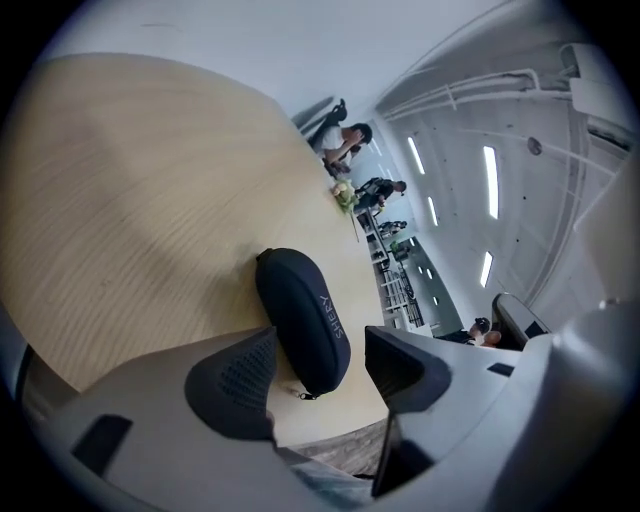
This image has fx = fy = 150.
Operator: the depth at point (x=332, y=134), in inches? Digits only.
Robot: 45.6
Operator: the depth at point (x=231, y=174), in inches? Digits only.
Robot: 7.0
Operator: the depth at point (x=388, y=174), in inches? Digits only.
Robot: 176.8
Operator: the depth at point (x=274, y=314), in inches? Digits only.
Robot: 5.3
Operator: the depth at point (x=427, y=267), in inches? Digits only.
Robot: 174.7
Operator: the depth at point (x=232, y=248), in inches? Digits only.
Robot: 5.6
